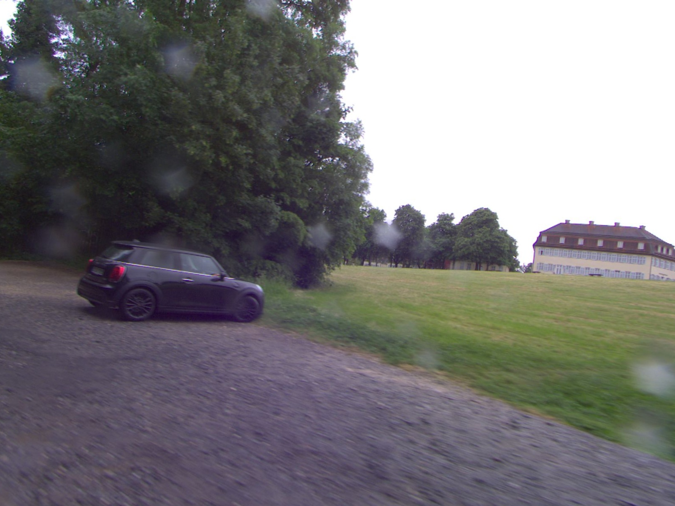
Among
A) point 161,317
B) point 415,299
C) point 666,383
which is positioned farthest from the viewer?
point 415,299

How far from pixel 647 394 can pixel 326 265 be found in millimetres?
18194

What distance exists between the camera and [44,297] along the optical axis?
9230 mm

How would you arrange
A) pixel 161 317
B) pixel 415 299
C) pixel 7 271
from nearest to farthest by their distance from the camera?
pixel 161 317
pixel 7 271
pixel 415 299

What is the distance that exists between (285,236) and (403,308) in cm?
762

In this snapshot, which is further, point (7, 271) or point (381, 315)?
point (7, 271)

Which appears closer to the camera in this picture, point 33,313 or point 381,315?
point 33,313

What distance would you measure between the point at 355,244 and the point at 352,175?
4.92 m

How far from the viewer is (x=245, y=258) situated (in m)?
17.4

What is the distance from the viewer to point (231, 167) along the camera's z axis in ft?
45.7

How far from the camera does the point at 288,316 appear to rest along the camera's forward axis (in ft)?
33.2

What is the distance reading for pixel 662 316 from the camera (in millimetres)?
17822

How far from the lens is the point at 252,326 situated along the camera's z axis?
934cm

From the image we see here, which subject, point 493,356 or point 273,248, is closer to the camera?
point 493,356

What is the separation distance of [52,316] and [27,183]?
11.6m

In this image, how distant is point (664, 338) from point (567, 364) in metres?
7.40

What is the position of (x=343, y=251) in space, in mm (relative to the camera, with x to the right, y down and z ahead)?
(325, -47, 21316)

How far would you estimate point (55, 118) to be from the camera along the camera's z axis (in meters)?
14.3

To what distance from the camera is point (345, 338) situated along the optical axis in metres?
8.55

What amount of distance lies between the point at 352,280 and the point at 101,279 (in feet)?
76.6

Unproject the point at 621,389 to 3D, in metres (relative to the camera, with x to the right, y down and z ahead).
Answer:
(4.68, 2.17, 6.69)

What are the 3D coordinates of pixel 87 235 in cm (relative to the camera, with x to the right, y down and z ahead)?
(-1132, -78, 1919)

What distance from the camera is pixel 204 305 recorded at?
28.3 feet
